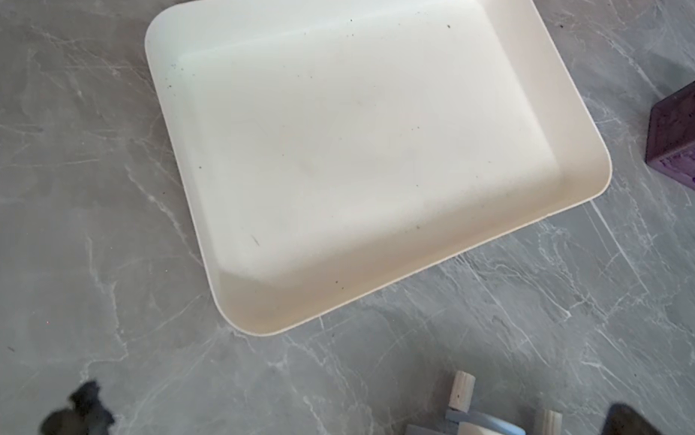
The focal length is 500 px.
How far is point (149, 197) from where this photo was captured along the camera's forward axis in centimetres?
30.6

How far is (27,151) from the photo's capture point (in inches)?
11.69

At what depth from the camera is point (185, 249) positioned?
0.998 feet

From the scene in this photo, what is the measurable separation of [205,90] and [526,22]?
0.789ft

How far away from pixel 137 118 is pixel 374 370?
20.4cm

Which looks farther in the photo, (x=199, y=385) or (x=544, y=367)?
(x=544, y=367)

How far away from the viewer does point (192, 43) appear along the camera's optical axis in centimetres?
32.5

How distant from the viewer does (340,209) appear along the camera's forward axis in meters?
0.329

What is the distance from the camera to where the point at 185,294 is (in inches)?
11.78

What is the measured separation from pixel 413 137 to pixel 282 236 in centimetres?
11.3

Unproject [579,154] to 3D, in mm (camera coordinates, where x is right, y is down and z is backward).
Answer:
(167, -44, -355)

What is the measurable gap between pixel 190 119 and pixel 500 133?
0.723 ft

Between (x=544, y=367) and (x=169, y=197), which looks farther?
(x=544, y=367)

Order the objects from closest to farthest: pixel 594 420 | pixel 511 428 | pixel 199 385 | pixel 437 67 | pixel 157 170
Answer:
pixel 511 428, pixel 199 385, pixel 157 170, pixel 594 420, pixel 437 67

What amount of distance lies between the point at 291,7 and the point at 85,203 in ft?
0.564

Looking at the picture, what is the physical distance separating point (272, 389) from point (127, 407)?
0.075 meters

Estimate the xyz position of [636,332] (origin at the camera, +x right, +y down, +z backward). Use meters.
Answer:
(0.202, 0.073, -0.359)

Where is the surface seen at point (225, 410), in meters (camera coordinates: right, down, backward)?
(-0.065, 0.095, -0.291)

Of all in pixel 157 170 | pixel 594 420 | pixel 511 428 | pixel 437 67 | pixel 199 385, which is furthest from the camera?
pixel 437 67

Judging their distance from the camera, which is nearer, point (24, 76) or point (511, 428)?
point (511, 428)

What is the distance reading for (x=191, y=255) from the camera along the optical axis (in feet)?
0.999

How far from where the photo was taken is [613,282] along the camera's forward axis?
0.364 meters

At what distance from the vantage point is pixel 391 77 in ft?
1.179
